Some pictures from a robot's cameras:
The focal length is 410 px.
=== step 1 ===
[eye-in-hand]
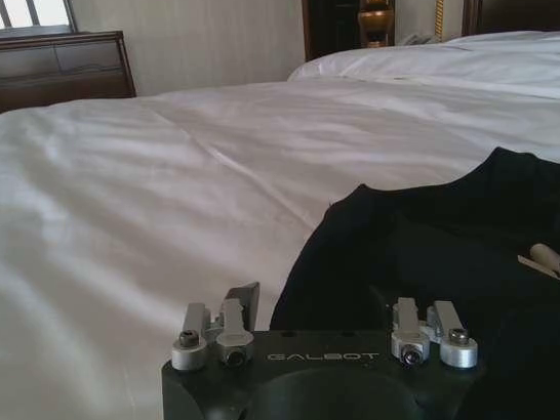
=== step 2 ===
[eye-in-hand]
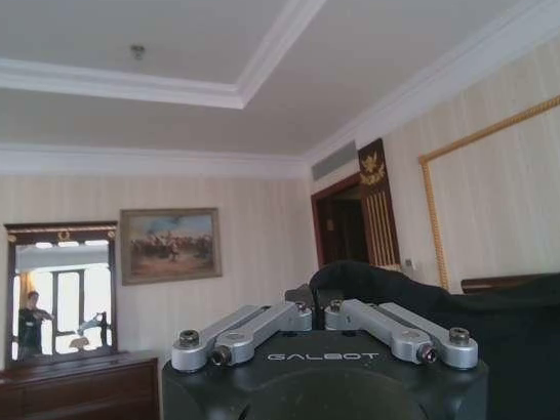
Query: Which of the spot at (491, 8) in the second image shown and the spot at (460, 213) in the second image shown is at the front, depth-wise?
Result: the spot at (491, 8) in the second image shown
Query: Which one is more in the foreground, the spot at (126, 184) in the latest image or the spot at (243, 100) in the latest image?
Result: the spot at (243, 100) in the latest image
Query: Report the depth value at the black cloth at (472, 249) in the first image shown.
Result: 19.3 cm
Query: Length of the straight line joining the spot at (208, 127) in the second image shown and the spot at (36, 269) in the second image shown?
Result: 160.9 cm
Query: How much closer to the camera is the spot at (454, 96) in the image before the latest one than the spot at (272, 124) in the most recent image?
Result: 235.6 cm
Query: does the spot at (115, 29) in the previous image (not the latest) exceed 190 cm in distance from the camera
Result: yep
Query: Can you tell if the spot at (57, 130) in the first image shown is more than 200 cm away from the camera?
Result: nope
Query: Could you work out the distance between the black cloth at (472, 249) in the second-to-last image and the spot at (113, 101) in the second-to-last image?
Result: 114.3 cm
